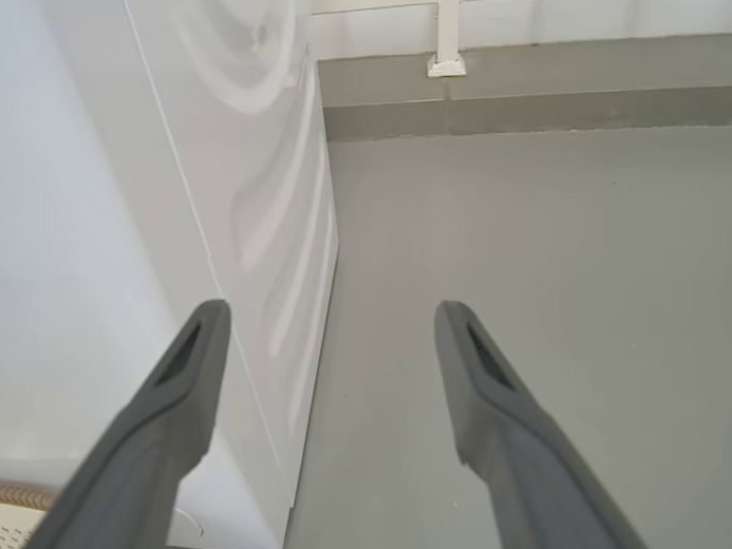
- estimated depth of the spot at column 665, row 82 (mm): 982
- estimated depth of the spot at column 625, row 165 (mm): 929
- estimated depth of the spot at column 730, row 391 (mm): 575
